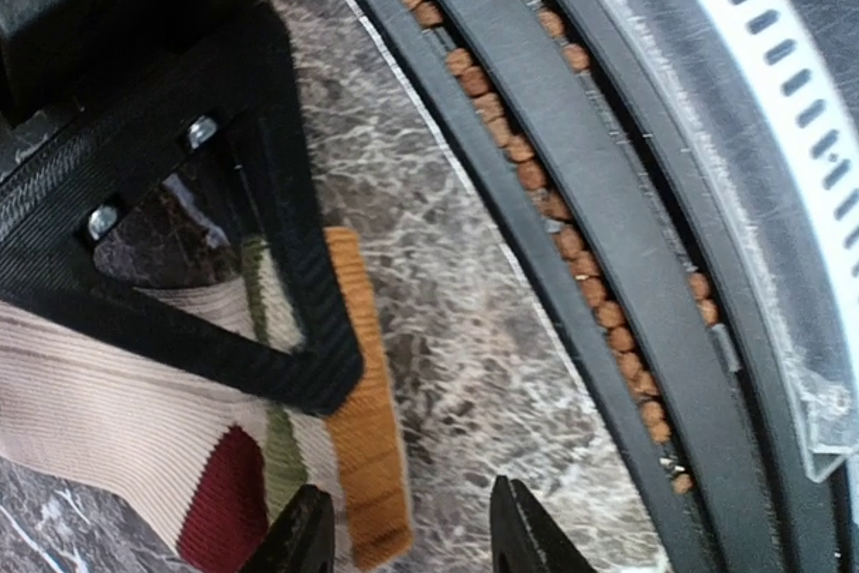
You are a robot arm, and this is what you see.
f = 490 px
So that the arms' paths don't cross, which object should the left-hand arm in the image handle, the bundled striped sock @ (x=208, y=460) or the black edge rail @ (x=677, y=520)?
Answer:
the bundled striped sock
Suppose the black edge rail @ (x=677, y=520) gets flicked horizontally so it crosses the whole picture before leaving. Does it go left or right?
Answer:
left
